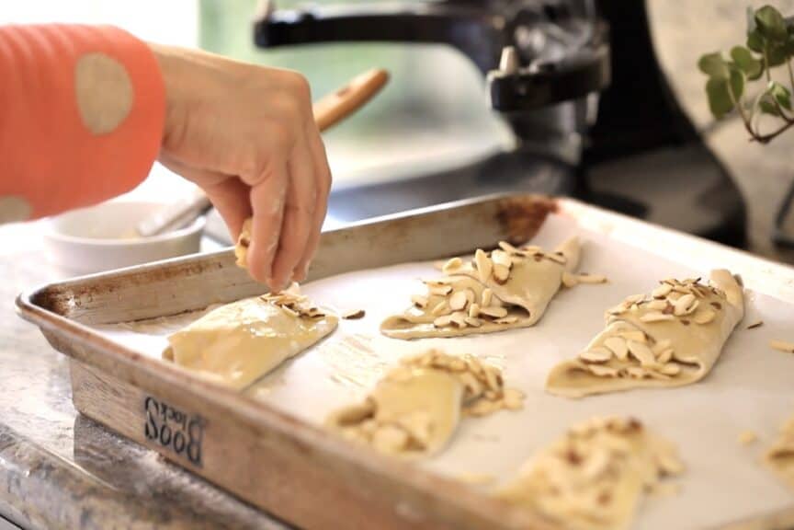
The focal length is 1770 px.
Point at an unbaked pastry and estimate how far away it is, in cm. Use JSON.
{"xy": [488, 293], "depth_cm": 98.5}
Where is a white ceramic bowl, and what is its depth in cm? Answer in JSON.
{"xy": [111, 238], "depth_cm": 115.9}
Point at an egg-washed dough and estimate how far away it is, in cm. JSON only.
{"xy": [425, 405], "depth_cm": 84.0}
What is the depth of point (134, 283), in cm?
95.8
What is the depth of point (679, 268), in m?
1.019
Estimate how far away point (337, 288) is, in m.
1.023
